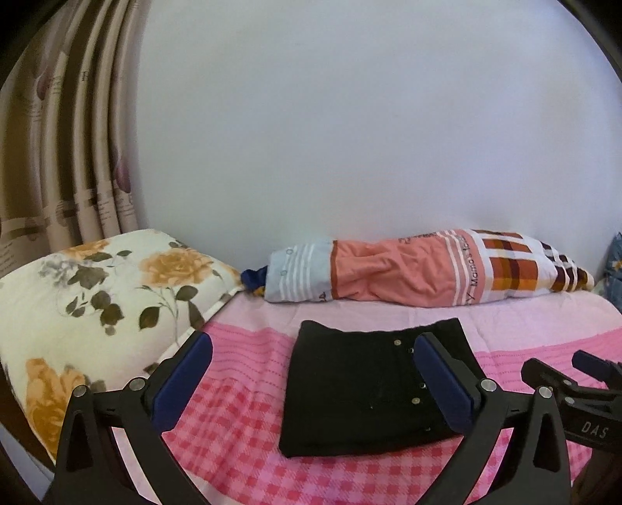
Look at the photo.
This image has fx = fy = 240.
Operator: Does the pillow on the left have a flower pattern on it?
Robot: Yes, it does.
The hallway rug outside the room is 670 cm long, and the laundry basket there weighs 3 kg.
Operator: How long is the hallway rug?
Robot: The hallway rug is 670 cm long.
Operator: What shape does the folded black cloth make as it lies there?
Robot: Roughly rectangular.
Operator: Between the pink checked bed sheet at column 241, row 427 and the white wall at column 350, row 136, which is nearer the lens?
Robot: The pink checked bed sheet sits closer.
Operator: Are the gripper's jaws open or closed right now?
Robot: They are open.
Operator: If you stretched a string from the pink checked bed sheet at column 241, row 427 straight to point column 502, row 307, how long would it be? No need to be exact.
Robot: I'd say 57 centimetres.
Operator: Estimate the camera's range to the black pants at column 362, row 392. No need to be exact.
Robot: Depth: 26 centimetres.
